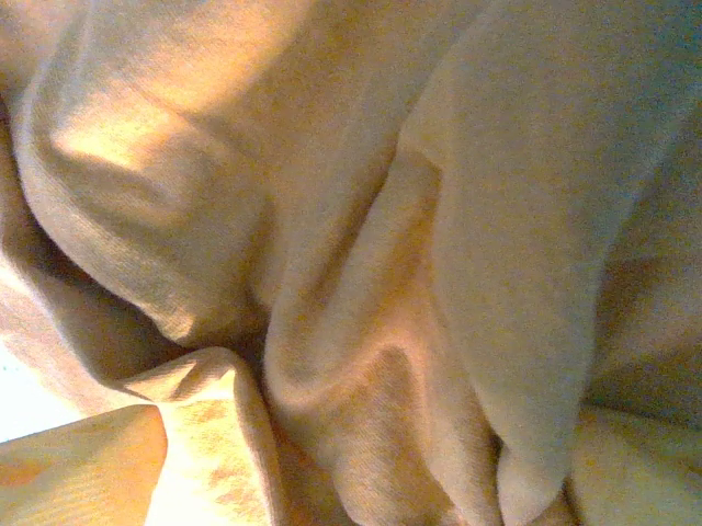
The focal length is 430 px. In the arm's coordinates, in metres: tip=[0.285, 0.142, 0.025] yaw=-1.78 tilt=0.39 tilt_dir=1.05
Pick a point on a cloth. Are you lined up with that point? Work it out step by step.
Cloth: pixel (362, 274)
Going straight down, the gripper lands at: (362, 419)
Offset right in the image ~ -0.001 m
Offset up in the image ~ 0.034 m
Image right, in the arm's axes = (cos(yaw), sin(yaw)) = (cos(-1.78), sin(-1.78)) = (-0.208, -0.978)
Image up, in the arm's axes = (-sin(yaw), cos(yaw)) = (0.978, -0.208)
Move = offset right * image right + offset up * image up = -0.001 * (-0.208, -0.978) + 0.034 * (0.978, -0.208) = (0.033, -0.006) m
Goal = tip + move = (0.285, 0.142) + (0.033, -0.006) = (0.318, 0.136) m
Length of the move = sqrt(0.033**2 + (-0.006)**2) = 0.034 m
Lined up (within 0.02 m)? 0.034 >= 0.02, so no
